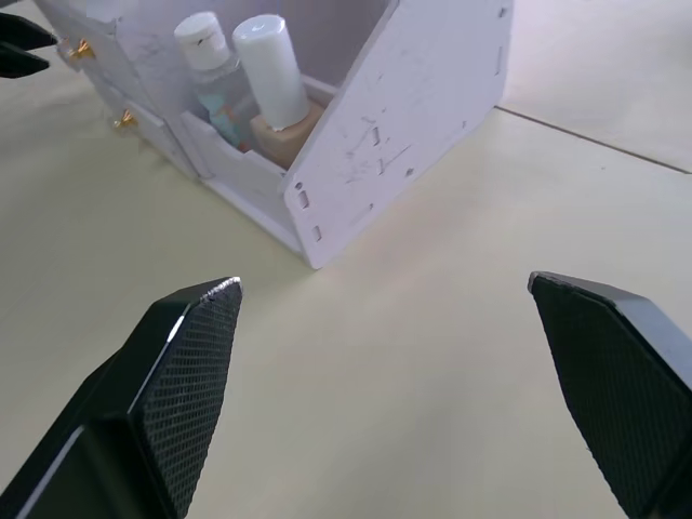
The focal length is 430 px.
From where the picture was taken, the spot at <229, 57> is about 212 millimeters away.
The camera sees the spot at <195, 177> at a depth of 302 millimeters.
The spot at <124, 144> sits 359 millimeters from the camera.
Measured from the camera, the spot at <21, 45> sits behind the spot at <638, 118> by 76 millimeters.
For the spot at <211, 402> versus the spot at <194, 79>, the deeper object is the spot at <194, 79>.
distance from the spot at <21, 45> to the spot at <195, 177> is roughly 206 millimeters
